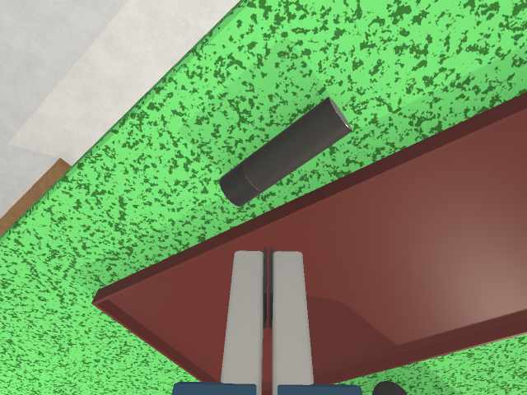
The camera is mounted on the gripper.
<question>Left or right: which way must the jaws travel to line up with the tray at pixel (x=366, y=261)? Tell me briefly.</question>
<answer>Right!</answer>
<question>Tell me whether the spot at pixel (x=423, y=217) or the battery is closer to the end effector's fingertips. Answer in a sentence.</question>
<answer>That would be the battery.</answer>
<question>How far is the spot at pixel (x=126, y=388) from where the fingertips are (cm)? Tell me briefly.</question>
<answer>approx 27.7 cm</answer>
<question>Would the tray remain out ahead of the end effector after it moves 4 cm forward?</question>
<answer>yes</answer>
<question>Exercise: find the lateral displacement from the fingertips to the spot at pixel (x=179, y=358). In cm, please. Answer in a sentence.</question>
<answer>My estimate is 6.9 cm to the left.</answer>
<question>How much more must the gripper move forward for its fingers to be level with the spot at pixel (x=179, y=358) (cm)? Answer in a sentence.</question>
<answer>That'd be 4.9 cm.</answer>
